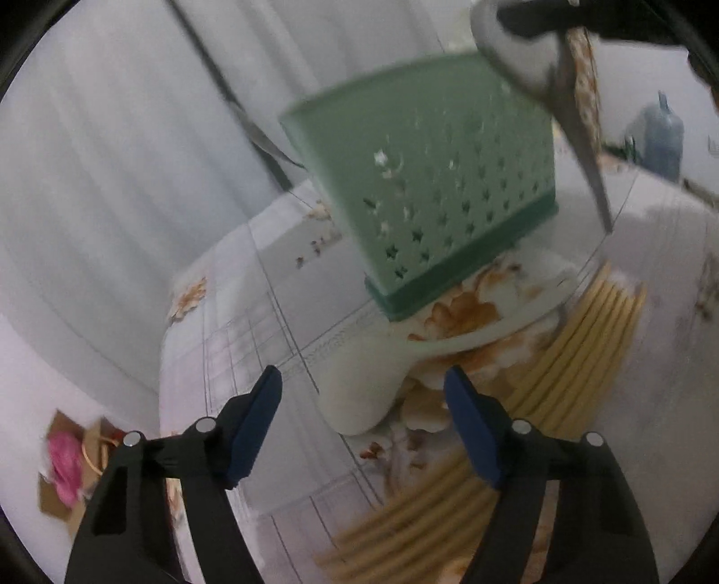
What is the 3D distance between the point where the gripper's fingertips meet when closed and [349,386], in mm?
26

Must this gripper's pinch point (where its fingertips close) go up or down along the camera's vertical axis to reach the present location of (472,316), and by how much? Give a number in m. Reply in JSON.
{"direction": "up", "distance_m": 0.027}

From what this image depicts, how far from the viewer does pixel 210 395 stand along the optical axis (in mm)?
193

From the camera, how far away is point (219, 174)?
72.4 cm

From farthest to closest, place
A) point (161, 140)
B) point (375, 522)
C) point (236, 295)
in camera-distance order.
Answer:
point (161, 140) > point (236, 295) > point (375, 522)

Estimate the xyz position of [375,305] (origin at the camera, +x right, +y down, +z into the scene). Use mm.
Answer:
(10, 1, 188)

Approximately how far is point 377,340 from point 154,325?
0.994 meters

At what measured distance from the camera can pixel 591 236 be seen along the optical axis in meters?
0.149

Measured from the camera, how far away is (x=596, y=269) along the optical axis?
0.430ft

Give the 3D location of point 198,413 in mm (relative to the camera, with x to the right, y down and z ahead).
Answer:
(-131, 89, 183)

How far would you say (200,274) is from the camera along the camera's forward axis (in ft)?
1.213

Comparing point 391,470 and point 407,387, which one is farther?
point 407,387

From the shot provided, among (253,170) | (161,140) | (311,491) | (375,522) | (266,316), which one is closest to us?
(375,522)

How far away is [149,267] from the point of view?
2.337ft

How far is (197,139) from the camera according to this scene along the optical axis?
2.064ft

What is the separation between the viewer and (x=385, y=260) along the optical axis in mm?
155

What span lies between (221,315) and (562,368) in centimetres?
29.2

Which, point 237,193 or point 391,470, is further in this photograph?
point 237,193

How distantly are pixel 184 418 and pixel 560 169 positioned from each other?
43.5 centimetres

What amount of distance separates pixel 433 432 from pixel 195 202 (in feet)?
2.948

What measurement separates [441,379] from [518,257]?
10.1cm

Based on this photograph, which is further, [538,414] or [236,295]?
[236,295]

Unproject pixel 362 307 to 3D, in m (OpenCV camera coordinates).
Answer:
(0.001, 0.003, 0.192)

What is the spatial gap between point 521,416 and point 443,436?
0.038 m

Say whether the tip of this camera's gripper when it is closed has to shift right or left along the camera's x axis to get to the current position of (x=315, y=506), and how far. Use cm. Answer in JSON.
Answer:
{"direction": "left", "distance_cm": 2.3}

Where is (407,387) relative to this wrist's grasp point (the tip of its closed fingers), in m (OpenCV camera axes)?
(0.025, 0.009, 0.009)

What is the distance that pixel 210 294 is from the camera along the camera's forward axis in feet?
1.004
